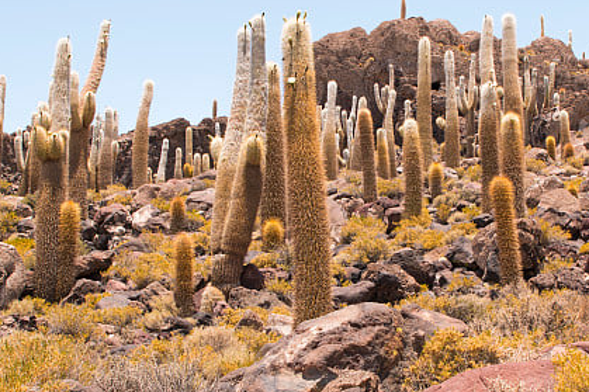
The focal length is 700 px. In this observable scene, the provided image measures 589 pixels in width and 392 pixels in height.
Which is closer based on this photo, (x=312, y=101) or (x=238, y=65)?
(x=312, y=101)

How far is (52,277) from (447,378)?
10.3 m

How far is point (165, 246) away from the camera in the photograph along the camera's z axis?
18413mm

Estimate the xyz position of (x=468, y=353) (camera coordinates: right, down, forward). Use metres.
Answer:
(1.86, 1.68, 7.29)

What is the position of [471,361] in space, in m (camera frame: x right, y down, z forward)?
(1.87, 1.75, 7.20)

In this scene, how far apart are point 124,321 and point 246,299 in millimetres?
2237

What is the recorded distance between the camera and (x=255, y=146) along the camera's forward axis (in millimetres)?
15580

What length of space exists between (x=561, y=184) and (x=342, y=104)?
36639 mm

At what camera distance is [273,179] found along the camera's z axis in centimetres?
1672

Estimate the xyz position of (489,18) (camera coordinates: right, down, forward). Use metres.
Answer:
(7.07, -6.38, 25.34)

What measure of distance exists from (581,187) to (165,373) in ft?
53.6

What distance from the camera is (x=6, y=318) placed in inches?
529

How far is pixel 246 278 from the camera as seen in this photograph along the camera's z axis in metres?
14.7

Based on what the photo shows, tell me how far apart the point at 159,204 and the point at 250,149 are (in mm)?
9590

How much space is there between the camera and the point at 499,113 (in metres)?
20.0

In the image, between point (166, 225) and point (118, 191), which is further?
point (118, 191)

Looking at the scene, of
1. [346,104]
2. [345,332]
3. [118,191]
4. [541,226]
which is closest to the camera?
[345,332]

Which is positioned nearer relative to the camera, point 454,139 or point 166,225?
point 166,225

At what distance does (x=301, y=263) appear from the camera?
9.63m

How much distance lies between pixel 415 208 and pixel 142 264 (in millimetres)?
7548

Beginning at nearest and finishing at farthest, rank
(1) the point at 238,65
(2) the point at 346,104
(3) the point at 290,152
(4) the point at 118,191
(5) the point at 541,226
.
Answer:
1. (3) the point at 290,152
2. (5) the point at 541,226
3. (1) the point at 238,65
4. (4) the point at 118,191
5. (2) the point at 346,104

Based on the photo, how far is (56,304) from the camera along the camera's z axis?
14660 mm

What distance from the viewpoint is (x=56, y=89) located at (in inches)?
731
